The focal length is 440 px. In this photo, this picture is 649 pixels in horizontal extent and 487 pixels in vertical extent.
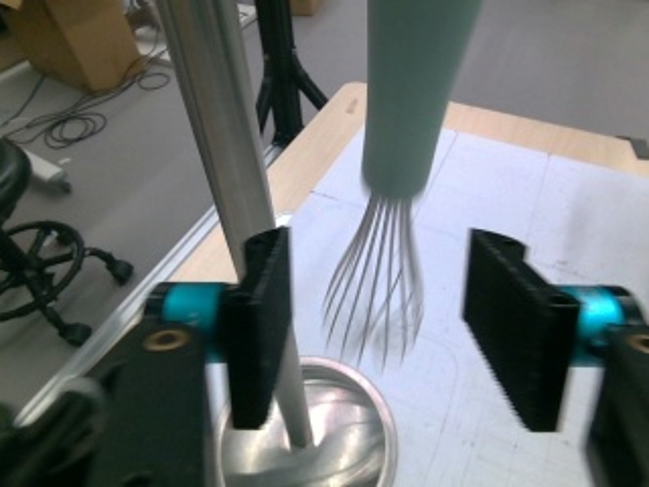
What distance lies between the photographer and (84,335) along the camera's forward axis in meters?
1.162

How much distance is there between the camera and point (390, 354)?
399mm

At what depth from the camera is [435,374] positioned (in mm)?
385

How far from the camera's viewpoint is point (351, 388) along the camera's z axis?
1.232 ft

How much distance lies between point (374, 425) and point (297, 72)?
1.287 meters

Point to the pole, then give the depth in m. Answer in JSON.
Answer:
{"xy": [220, 130], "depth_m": 0.128}

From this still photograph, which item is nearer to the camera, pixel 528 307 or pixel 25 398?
pixel 528 307

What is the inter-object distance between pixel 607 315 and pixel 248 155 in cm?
10.3

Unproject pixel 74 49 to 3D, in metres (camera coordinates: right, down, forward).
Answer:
(-1.001, -0.776, 1.778)

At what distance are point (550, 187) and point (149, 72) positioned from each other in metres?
2.015

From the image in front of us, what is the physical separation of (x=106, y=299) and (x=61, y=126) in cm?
95.5

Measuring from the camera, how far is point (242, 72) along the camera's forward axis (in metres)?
0.120

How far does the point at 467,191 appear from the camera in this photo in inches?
20.98

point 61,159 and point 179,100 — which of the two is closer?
point 61,159

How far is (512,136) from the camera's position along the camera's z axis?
2.019 ft

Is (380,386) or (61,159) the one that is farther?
(61,159)

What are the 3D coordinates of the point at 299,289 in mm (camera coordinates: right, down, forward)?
(-26, 47, 452)

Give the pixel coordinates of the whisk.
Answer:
(384, 274)

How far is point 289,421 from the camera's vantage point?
300 millimetres
